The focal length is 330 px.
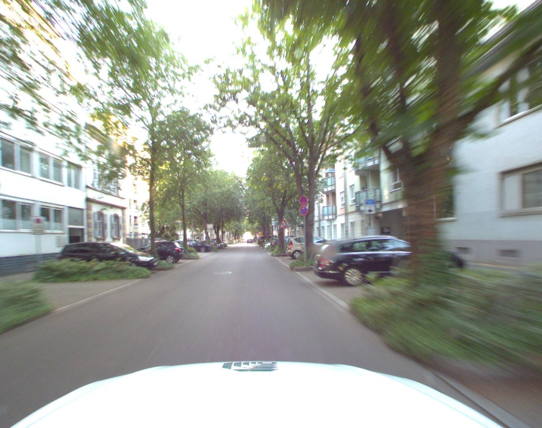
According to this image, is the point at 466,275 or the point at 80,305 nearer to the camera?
the point at 466,275

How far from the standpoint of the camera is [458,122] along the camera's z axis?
4.85m

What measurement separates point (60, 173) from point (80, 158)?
11.1 metres

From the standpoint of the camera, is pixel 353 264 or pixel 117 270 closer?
pixel 353 264

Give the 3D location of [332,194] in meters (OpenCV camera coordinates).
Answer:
(6.31, -1.87, 35.85)

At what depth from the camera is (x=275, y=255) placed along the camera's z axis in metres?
27.0

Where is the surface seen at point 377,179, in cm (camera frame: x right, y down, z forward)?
(725, -225, 2406)

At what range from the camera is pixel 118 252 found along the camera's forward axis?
49.6 feet

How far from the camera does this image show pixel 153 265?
52.5 ft

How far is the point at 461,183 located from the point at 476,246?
2.64 metres

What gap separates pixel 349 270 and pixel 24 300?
8.38 metres

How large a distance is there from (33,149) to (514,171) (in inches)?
553

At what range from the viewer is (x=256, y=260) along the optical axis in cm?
2139

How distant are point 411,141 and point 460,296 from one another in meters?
2.41

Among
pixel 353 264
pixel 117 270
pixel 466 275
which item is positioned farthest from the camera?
pixel 117 270

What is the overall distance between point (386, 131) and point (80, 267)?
13.1 meters

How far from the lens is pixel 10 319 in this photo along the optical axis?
225 inches

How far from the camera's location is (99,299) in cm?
832

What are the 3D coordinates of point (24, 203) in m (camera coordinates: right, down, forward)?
(-13.02, -0.53, 16.70)

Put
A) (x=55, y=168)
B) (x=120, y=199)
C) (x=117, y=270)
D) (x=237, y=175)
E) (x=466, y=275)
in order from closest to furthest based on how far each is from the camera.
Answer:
(x=466, y=275) → (x=117, y=270) → (x=55, y=168) → (x=120, y=199) → (x=237, y=175)

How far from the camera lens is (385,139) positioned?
5.69m

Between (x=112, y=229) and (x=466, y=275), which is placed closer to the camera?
(x=466, y=275)

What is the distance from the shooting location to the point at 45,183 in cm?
1774
